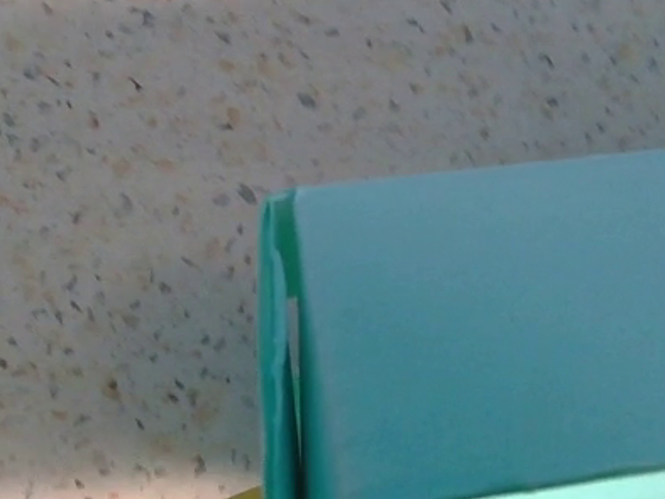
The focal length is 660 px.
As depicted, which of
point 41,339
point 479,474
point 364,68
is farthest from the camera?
point 364,68

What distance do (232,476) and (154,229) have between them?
5.7 centimetres

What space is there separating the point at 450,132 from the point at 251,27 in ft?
0.175

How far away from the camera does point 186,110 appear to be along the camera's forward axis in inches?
5.82

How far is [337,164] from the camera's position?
0.509ft

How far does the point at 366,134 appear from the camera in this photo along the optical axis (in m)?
0.157

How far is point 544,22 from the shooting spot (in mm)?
172

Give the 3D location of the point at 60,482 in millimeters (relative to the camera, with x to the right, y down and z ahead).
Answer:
(-57, 49, 133)

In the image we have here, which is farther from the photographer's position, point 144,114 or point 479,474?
point 144,114

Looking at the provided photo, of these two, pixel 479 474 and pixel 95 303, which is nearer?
pixel 479 474

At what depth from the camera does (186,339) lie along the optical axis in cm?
14.3

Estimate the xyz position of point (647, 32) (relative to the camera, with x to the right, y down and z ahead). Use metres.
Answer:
(0.083, -0.057, 0.180)

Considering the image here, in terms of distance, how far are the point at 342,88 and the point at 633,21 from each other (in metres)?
0.083

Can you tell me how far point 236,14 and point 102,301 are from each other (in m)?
0.072

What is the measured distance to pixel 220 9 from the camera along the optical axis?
15.2 cm

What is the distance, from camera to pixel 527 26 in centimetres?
17.1

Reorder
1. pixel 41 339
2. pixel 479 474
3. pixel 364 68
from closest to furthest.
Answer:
1. pixel 479 474
2. pixel 41 339
3. pixel 364 68

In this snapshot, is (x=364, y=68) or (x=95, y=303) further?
(x=364, y=68)

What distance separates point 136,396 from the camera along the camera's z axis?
5.46 inches

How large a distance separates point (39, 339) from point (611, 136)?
147 mm

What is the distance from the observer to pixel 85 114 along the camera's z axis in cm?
14.2

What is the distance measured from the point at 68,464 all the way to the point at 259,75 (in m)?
0.095

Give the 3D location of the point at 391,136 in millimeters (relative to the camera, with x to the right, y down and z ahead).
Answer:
(14, -27, 159)
